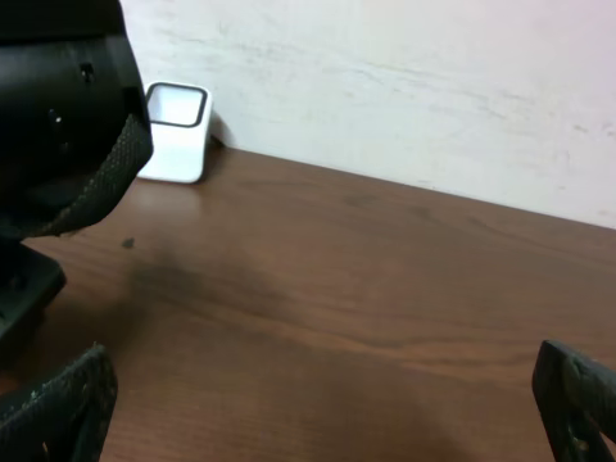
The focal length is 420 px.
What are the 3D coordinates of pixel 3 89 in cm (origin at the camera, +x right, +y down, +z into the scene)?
(-8.4, -3.9, 11.6)

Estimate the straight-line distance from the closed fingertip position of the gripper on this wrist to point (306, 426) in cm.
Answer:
18.4

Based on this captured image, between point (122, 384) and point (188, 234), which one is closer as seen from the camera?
point (122, 384)

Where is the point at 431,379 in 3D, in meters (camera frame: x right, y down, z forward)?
(0.091, 0.109, 0.303)

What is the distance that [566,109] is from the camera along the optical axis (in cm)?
52.0

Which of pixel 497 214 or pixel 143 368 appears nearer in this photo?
pixel 143 368

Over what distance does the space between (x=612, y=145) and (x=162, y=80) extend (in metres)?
0.61

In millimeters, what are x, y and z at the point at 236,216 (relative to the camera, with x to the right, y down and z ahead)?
(-77, -16, 453)

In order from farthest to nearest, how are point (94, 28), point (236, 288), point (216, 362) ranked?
point (236, 288) → point (216, 362) → point (94, 28)

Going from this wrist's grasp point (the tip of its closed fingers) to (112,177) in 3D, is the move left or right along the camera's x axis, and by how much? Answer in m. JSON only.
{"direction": "left", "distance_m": 0.071}

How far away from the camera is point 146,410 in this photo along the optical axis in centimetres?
25.3

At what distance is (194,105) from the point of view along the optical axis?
50.7 centimetres

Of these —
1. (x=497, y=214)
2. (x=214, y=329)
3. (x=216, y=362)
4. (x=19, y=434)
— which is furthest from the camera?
(x=497, y=214)

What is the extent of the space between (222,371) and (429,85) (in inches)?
16.83

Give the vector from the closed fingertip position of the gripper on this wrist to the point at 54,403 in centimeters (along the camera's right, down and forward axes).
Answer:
(-4.7, -0.4, -2.1)

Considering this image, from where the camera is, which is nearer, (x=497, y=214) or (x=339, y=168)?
(x=497, y=214)

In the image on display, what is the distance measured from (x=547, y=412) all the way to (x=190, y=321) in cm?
27.0

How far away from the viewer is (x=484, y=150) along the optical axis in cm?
55.8

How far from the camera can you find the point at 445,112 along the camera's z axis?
1.769 ft

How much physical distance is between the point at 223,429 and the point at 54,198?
0.17 metres

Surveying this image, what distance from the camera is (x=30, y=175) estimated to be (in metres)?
0.13

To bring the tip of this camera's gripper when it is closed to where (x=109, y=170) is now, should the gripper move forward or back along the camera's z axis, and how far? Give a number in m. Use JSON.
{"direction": "forward", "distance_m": 0.049}

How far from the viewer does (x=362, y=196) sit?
537mm

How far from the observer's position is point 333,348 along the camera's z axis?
0.32m

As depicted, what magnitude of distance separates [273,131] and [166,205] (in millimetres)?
205

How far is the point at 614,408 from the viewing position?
70mm

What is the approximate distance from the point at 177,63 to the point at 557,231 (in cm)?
55.3
